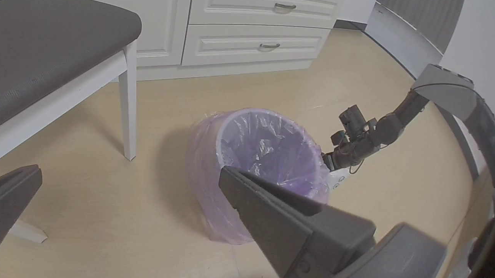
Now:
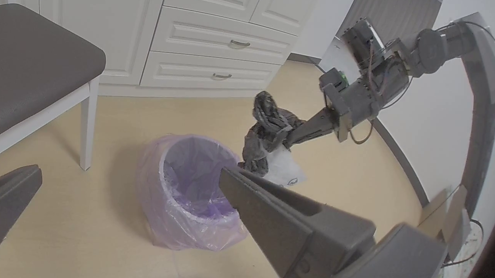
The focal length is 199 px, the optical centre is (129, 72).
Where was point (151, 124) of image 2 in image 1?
[198, 105]
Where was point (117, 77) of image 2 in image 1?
[156, 58]
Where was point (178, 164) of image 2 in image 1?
[237, 143]
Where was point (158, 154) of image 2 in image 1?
[213, 133]
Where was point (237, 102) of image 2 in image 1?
[289, 75]
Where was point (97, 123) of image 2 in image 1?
[139, 110]
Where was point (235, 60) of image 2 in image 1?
[282, 26]
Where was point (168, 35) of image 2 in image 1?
[205, 4]
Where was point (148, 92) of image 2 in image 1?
[191, 72]
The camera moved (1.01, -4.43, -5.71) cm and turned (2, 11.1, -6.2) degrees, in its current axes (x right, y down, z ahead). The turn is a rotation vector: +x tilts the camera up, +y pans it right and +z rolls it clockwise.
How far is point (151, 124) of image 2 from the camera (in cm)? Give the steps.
Same point in image 1: (198, 105)
Lens distortion: small
With the camera's turn undone = (198, 105) rotated by (-2, -11.1, 6.2) degrees = (153, 116)
Disparity in y = 116 - 124 = -8 px, too small to triangulate
Depth by eye ~ 81.2 cm
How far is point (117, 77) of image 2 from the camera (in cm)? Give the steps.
Same point in image 1: (156, 58)
Lens distortion: small
With the camera's turn undone = (156, 58) rotated by (-2, -11.1, 6.2) degrees = (118, 66)
Disparity in y = 66 - 77 = -11 px
Pixels from centre = 66 - 72 = -6 px
Depth = (focal length * move down - pixels from centre * move ahead) / disparity = (199 * (-4.43) - (-6) * (-5.71)) / (-11) = (-881.57 - 34.26) / (-11) = -915.83 / (-11) = 83.3 cm
